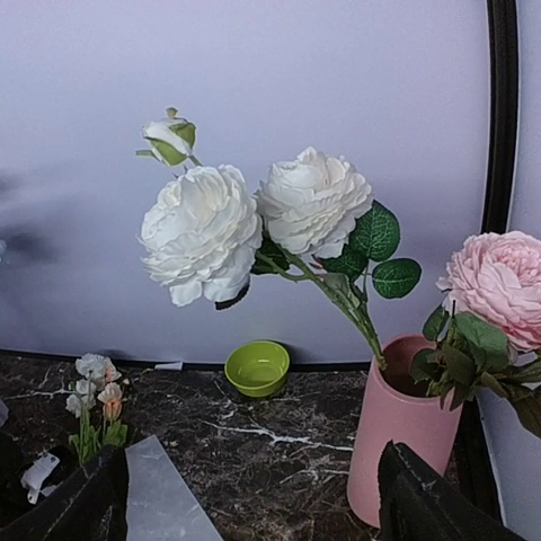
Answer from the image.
### Is the gripper's horizontal pixel coordinate larger or smaller than the pink bloom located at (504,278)'s, when x is measured from the left edge of the camera image?
Smaller.

### Which side of the image centre has room free of the pink bloom, right or left?
Left.

